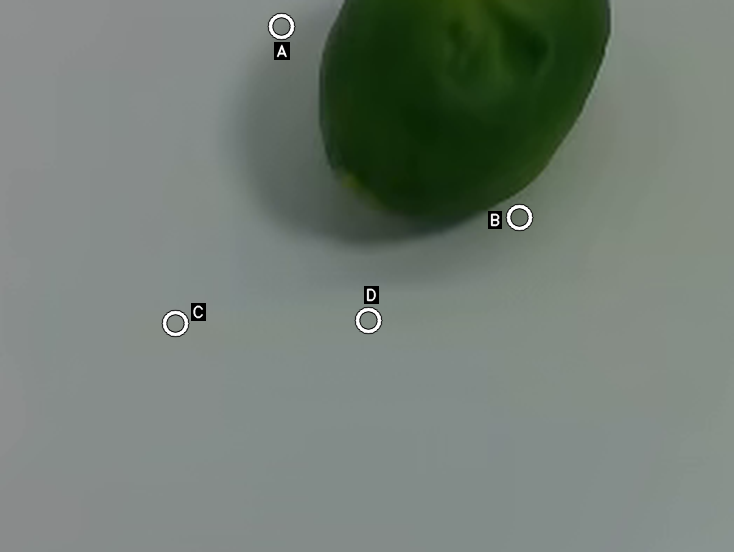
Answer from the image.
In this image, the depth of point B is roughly 35.1 cm.
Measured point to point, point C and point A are 8.0 cm apart.
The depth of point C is 34.8 cm.
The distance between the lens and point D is 34.3 cm.
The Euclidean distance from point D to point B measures 3.9 cm.
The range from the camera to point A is 38.7 cm.
